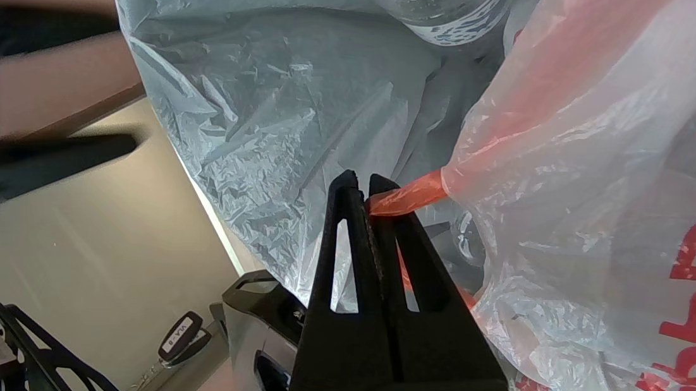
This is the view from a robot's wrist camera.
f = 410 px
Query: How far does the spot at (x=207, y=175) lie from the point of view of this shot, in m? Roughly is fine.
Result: about 0.24m
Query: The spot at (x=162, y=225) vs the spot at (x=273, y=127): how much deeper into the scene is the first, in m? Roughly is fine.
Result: about 0.68m
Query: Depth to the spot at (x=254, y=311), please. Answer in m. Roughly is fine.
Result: about 0.44m
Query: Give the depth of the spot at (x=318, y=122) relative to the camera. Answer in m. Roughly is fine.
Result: about 0.25m
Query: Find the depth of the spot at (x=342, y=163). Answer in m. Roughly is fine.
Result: about 0.25m
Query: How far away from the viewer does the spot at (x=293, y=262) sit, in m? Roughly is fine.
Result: about 0.25m
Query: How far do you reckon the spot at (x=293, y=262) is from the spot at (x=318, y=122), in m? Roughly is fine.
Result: about 0.09m
